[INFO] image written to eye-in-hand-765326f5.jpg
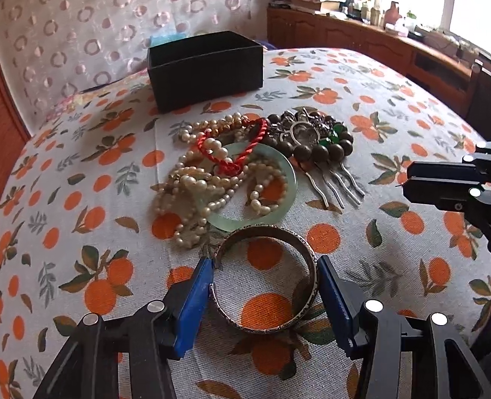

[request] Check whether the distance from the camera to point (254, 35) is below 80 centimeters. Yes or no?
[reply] No.
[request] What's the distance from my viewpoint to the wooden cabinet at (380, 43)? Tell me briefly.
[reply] It's roughly 99.0 centimeters from the lens.
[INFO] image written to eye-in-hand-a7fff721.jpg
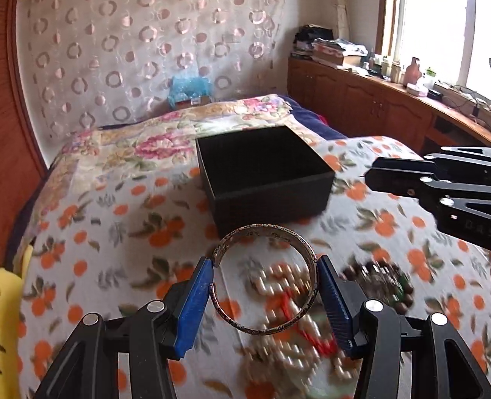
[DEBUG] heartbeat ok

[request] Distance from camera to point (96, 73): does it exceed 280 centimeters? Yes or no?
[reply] No.
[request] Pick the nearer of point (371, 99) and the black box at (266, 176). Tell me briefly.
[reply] Looks like the black box at (266, 176).
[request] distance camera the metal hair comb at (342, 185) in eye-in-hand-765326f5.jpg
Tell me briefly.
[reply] The metal hair comb at (342, 185) in eye-in-hand-765326f5.jpg sits about 16.1 centimeters away.
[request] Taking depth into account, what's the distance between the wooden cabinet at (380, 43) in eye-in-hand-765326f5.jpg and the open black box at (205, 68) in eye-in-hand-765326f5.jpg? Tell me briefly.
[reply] About 138.6 centimeters.
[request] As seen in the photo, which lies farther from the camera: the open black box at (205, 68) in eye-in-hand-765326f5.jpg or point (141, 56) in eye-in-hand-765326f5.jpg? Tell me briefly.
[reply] Point (141, 56) in eye-in-hand-765326f5.jpg, I'd say.
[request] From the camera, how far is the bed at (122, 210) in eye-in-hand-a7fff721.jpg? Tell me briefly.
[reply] It's 27.4 centimeters away.
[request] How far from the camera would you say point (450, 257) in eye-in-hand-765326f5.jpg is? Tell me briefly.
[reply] It's about 11.6 centimeters away.
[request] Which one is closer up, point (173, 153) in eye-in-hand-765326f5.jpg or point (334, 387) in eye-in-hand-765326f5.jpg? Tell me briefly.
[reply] Point (334, 387) in eye-in-hand-765326f5.jpg is closer to the camera.
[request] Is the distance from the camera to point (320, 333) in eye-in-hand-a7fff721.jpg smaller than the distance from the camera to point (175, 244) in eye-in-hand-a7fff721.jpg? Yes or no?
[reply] Yes.
